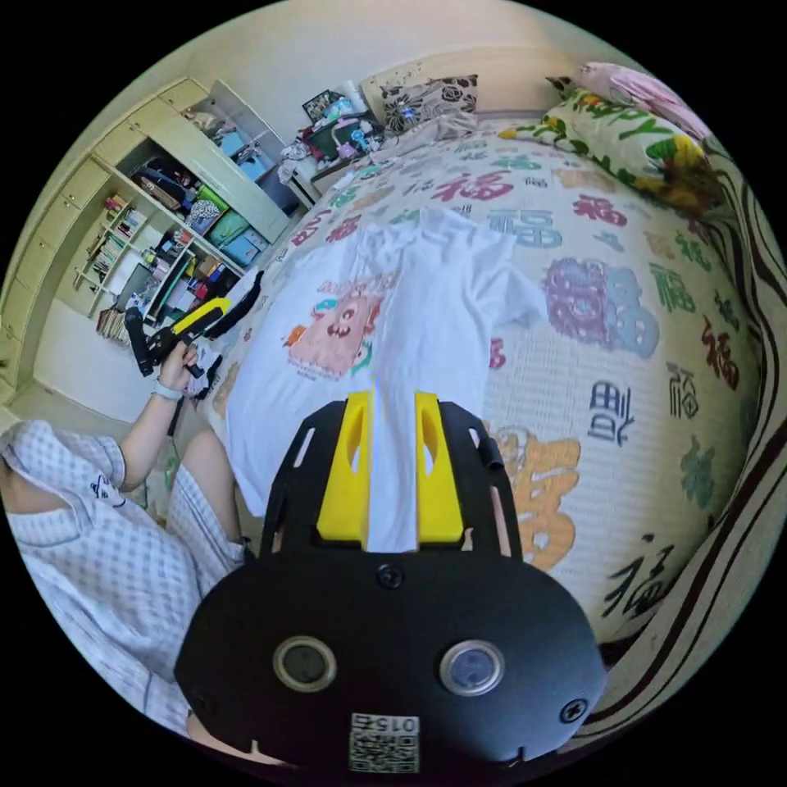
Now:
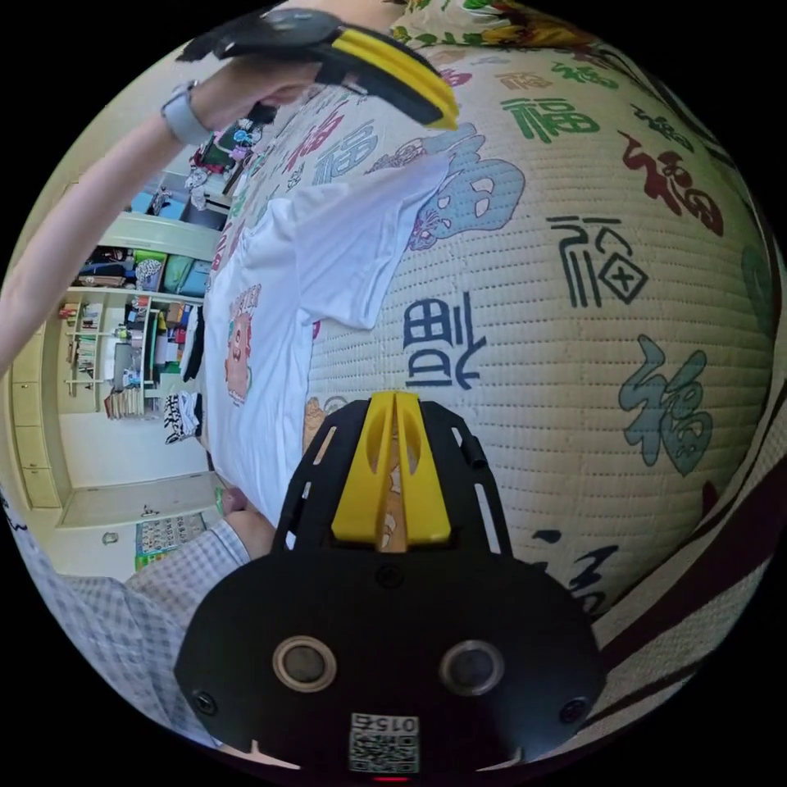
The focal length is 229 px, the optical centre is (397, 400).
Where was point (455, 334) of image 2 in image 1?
[620, 411]
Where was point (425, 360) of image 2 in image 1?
[602, 421]
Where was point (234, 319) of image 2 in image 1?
[338, 297]
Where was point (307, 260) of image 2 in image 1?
[492, 297]
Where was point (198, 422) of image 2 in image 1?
[208, 385]
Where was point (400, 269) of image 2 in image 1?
[591, 354]
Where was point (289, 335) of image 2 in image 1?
[460, 352]
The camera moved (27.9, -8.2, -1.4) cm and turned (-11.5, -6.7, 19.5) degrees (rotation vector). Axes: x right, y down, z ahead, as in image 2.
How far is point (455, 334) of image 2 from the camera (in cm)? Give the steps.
In image 1: (620, 411)
Lens distortion: too large to triangulate
Depth ≈ 20.2 cm
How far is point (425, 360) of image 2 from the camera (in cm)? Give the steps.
In image 1: (602, 421)
Lens distortion: too large to triangulate
Depth ≈ 21.9 cm
